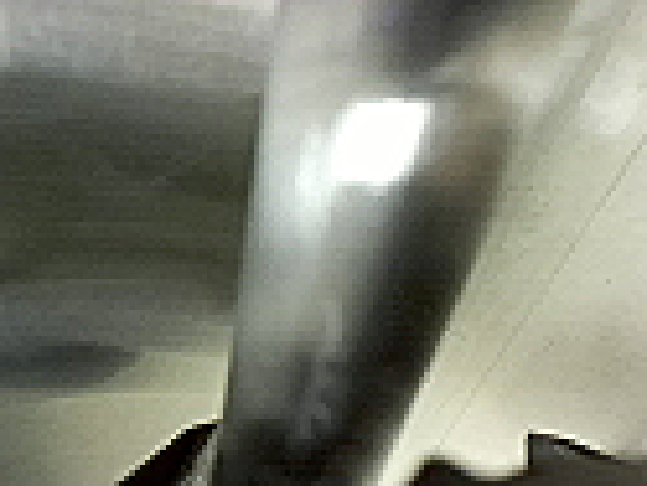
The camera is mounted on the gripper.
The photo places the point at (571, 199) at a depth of 70.4 cm.
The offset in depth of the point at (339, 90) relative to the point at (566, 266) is -65.9 cm.
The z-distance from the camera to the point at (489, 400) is 82.1 cm.
